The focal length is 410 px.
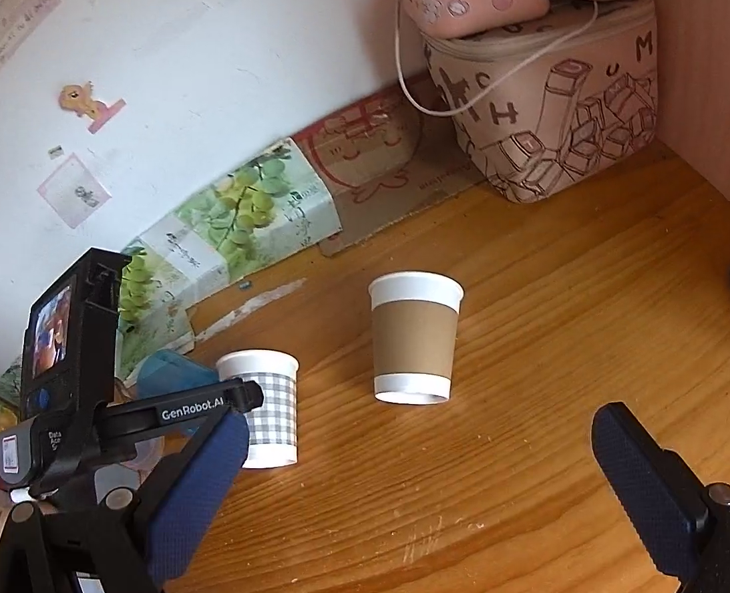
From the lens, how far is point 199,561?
0.311 metres

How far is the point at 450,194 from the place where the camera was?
0.406 meters

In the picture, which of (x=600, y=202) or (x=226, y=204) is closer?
(x=600, y=202)

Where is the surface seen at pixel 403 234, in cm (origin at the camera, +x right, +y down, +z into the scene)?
(3.8, -6.1, 40.7)

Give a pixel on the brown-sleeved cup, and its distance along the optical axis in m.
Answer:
(414,339), 0.280 m

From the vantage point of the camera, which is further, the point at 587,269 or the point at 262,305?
the point at 262,305

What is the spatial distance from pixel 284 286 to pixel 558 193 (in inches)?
11.72

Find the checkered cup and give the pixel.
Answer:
(267,408)

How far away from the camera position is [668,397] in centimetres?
22.8

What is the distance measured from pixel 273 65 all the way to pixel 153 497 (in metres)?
0.376

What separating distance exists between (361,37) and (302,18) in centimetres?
6.2

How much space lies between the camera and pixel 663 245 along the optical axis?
0.283m

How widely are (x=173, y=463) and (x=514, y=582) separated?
243 millimetres

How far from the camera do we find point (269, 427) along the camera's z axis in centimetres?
30.1

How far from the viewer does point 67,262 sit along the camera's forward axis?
42.3 centimetres

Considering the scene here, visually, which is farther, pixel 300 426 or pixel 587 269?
pixel 300 426

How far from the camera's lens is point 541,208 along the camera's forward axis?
1.165ft

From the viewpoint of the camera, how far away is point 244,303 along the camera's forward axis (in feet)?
1.485

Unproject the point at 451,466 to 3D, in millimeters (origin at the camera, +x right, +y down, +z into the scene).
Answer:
(59, 123, 275)

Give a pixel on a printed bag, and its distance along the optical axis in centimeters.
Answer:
(550, 117), 28.8 centimeters
